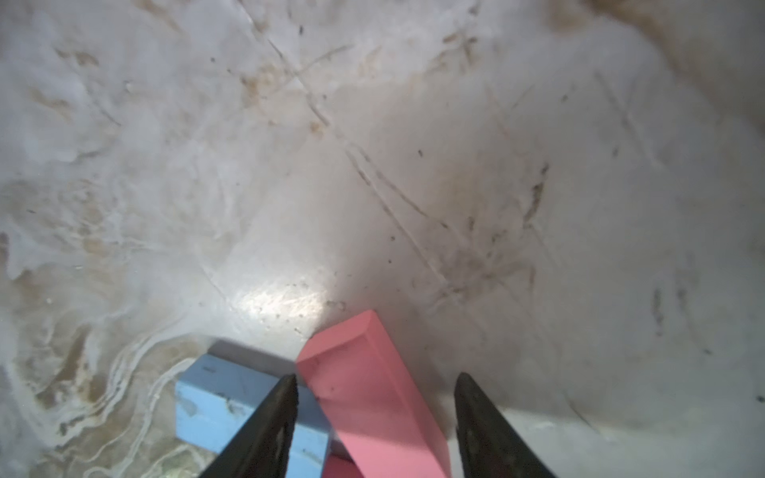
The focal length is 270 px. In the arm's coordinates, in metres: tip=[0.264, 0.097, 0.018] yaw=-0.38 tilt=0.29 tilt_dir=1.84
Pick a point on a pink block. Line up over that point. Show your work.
Pink block: pixel (354, 372)
Spot straight below the gripper: (378, 389)
Gap right in the image ≈ -0.006 m
Gap up in the image ≈ 0.013 m
Image right, in the arm's axes = (cos(yaw), sin(yaw)) = (cos(-0.38), sin(-0.38)) = (0.929, -0.371)
Image up, in the arm's axes = (-sin(yaw), cos(yaw)) = (0.371, 0.929)
Move = gap right × image right + gap up × image up = -0.006 × (0.929, -0.371) + 0.013 × (0.371, 0.929) = (-0.001, 0.014) m
New position = tip + move = (0.264, 0.097) + (-0.001, 0.014) = (0.263, 0.111) m
Distance to move = √((-0.001)² + 0.014²) = 0.014 m
Lined up to begin with (within 0.02 m)? 0.014 < 0.02, so yes
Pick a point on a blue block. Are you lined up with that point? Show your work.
Blue block: pixel (221, 390)
Spot straight below the gripper: (378, 389)
Gap right in the image ≈ -0.057 m
Gap up in the image ≈ -0.003 m
Image right, in the arm's axes = (cos(yaw), sin(yaw)) = (cos(-0.38), sin(-0.38)) = (0.929, -0.371)
Image up, in the arm's axes = (-sin(yaw), cos(yaw)) = (0.371, 0.929)
Move = gap right × image right + gap up × image up = -0.057 × (0.929, -0.371) + (-0.003) × (0.371, 0.929) = (-0.054, 0.018) m
New position = tip + move = (0.264, 0.097) + (-0.054, 0.018) = (0.210, 0.115) m
Distance to move = √((-0.054)² + 0.018²) = 0.057 m
Lined up (within 0.02 m)? 0.057 ≥ 0.02, so no
